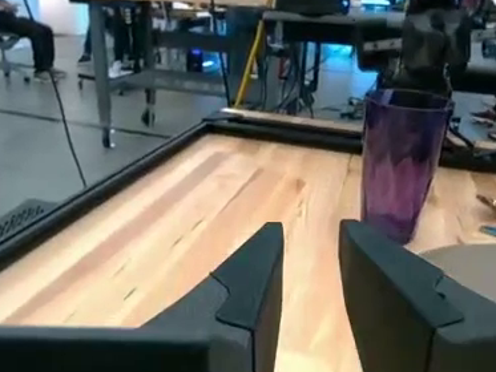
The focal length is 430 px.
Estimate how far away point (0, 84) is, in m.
4.42
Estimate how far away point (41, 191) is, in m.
2.33
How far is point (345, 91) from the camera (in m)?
4.42
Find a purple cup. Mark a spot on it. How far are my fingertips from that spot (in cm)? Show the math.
Where the fingertips would meet: pixel (313, 243), depth ≈ 11.0 cm
Purple cup: pixel (407, 114), depth ≈ 41.0 cm
Forward = object depth - fingertip depth = 41.0 - 11.0 = 30.0 cm
Right of the fingertips ≈ 11.7 cm
Down from the fingertips ≈ -6.9 cm
Total distance = sqrt(forward^2 + right^2 + down^2) = sqrt(30.0^2 + 11.7^2 + (-6.9)^2) = 32.9 cm
